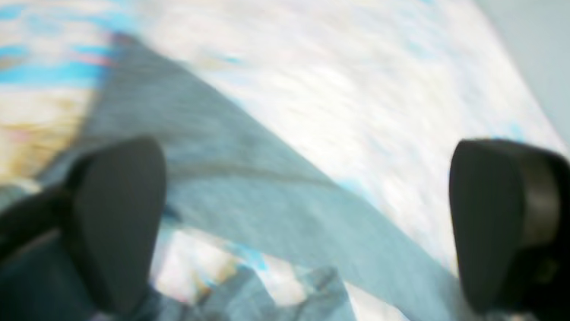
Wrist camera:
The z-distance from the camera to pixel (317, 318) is 30 centimeters.
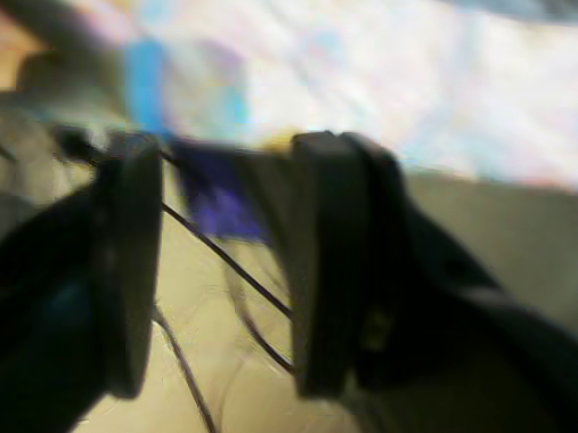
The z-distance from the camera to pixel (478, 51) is 17 centimeters.
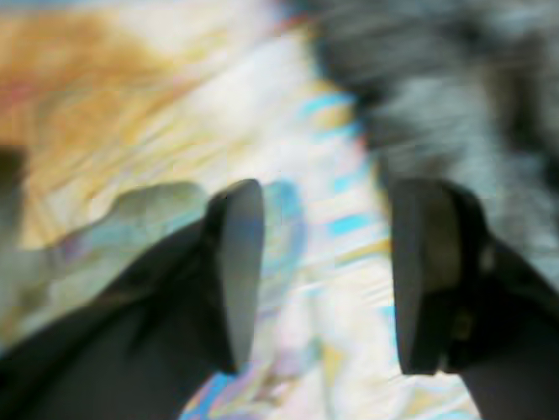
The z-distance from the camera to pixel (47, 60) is 14 centimeters.
